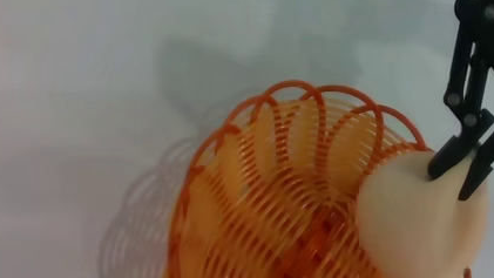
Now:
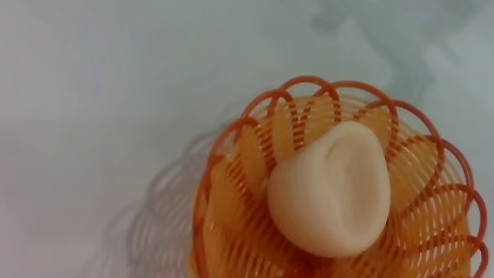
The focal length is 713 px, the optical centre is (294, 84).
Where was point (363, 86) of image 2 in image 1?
[349, 90]
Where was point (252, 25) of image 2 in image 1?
[234, 23]
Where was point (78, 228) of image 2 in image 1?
[46, 242]
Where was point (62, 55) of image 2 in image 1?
[32, 56]
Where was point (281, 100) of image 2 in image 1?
[265, 105]
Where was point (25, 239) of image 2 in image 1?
out of view
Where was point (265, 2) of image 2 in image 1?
out of view
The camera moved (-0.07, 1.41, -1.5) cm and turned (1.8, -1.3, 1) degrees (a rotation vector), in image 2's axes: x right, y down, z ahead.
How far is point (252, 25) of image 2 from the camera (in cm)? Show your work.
In image 1: (234, 23)
Lens distortion: small
Corrected for the turn = (234, 23) rotated by (-1.8, 1.3, -1) degrees = (250, 47)
Disparity in y = 47 - 25 = 22 px
Pixels from centre = 47 - 84 = -37 px
Depth = (focal length * move down - pixels from centre * move ahead) / disparity = (713 * 1.41 - (-37) * (-1.5)) / 22 = (1005.33 - 55.5) / 22 = 949.83 / 22 = 43.2 cm
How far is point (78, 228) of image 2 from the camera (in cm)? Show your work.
In image 1: (46, 242)
Lens distortion: small
Corrected for the turn = (46, 242) rotated by (-1.8, 1.3, -1) degrees = (65, 269)
Disparity in y = 269 - 228 = 41 px
Pixels from centre = 269 - 84 = 185 px
Depth = (focal length * move down - pixels from centre * move ahead) / disparity = (713 * 1.41 - 185 * (-1.5)) / 41 = (1005.33 - (-277.5)) / 41 = 1282.83 / 41 = 31.3 cm
